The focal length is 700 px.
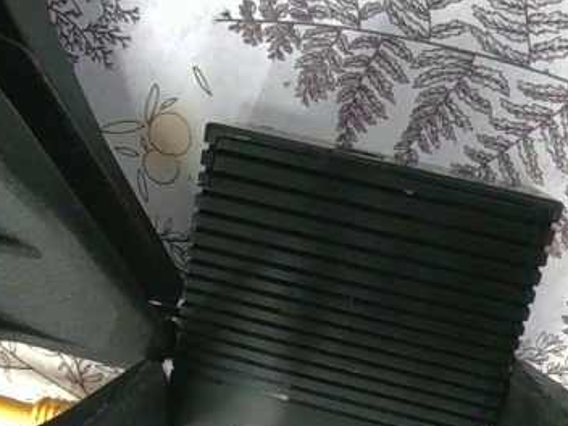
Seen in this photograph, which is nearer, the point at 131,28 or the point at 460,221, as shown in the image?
the point at 460,221

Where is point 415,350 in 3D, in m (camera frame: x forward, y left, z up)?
(0.131, -0.025, -0.027)

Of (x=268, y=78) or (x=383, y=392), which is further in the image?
(x=268, y=78)

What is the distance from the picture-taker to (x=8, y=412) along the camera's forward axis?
181mm

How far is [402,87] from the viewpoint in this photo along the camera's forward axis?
151 millimetres

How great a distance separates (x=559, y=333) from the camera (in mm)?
151

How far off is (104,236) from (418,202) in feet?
0.193

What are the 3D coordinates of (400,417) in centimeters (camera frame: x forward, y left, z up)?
(13.4, -2.3, -4.1)

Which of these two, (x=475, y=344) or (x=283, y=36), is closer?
(x=475, y=344)

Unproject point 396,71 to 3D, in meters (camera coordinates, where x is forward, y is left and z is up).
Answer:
(0.151, -0.024, 0.030)

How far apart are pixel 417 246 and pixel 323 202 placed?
0.019m

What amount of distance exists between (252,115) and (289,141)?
0.094ft

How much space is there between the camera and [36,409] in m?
0.177

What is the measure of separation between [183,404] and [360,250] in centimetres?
4.9

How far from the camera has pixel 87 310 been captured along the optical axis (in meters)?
0.138

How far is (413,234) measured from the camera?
128 mm

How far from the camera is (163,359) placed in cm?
14.6

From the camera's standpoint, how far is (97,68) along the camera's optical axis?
0.163m

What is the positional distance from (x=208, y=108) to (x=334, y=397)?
0.227 feet

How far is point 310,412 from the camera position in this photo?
138mm
